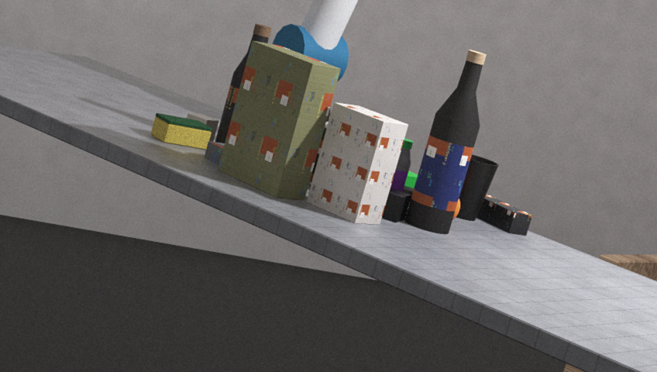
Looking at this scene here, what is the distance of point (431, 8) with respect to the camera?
19.647 feet

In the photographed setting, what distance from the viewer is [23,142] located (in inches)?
218.16

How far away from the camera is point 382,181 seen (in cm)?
267.8

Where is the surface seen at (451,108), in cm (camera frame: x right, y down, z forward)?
(20.0, -12.5, 275.2)

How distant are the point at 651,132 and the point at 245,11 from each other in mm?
1743

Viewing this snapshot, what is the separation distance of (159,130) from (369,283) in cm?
323.0

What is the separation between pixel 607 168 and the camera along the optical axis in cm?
645.2

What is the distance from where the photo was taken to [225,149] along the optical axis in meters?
2.783

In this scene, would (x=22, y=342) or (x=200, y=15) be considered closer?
(x=22, y=342)

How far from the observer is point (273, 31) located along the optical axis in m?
5.779

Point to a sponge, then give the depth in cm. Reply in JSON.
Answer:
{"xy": [181, 131], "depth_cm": 292.2}

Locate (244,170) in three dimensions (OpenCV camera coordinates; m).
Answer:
(-0.137, -0.026, 2.747)

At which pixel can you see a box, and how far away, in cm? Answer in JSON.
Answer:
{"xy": [278, 120], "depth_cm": 269.9}

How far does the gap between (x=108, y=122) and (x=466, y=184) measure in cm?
63.7

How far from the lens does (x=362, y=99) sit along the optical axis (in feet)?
19.605

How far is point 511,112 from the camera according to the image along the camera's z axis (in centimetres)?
622.5

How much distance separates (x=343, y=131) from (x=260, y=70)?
6.92 inches

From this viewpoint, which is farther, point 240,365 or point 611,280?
point 240,365

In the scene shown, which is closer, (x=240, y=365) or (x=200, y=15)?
(x=240, y=365)
